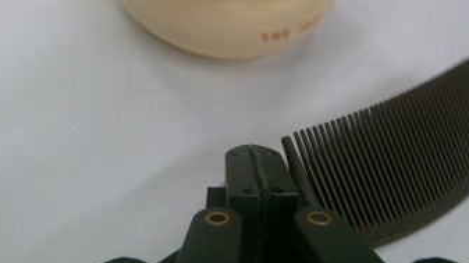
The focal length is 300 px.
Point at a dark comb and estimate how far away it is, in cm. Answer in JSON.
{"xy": [404, 167], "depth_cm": 10.8}
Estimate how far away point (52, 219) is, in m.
0.10
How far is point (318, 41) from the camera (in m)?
0.15
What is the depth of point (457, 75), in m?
0.13
